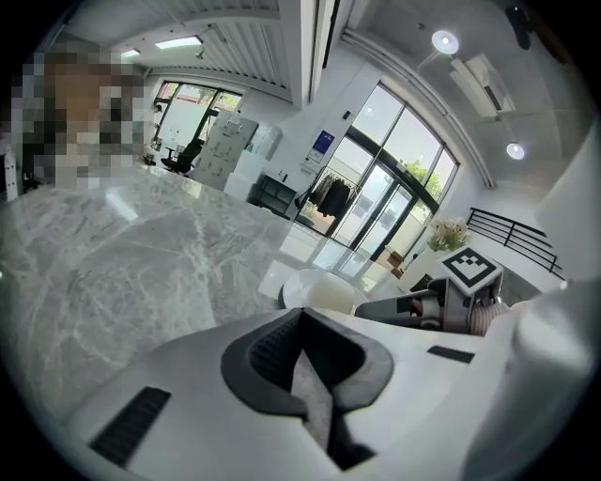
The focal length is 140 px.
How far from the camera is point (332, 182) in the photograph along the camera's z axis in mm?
2691

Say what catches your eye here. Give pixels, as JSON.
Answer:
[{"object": "plate", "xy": [315, 290]}]

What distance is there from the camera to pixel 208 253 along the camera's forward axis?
0.181m

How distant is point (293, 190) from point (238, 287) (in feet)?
9.126

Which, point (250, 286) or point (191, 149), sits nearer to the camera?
point (250, 286)

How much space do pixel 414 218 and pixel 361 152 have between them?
2375 mm

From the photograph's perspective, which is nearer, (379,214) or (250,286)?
(250,286)

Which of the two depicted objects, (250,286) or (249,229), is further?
(249,229)

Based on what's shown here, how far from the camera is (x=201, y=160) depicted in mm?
2290

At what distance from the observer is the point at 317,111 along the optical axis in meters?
2.341

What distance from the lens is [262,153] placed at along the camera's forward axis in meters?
2.373

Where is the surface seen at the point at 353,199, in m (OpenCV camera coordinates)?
(1.274, -0.967, 3.212)

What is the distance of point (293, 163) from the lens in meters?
2.743

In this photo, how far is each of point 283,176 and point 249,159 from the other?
78.6cm

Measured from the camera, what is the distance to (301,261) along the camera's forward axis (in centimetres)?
31.8

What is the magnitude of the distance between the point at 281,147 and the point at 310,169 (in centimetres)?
75.7

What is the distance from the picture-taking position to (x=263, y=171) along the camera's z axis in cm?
250.5

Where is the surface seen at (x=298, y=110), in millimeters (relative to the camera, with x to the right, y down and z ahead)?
(-44, -2684, 2333)
